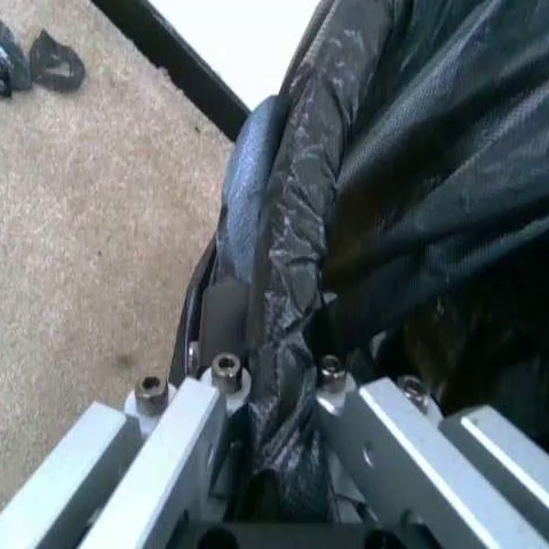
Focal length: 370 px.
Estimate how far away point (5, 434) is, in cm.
30.6
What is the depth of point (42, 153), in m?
0.398
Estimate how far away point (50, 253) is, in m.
0.373
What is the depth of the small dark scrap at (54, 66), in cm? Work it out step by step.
Physical span ≈ 5.6 cm
Opposite edges: (42, 85), (68, 47)
Span in the image = √((68 − 42)² + (85 − 47)²) = 46 px
Distance from the camera = focal length × physical span / span in the image = 370 × 5.6 / 46 = 45.0 cm
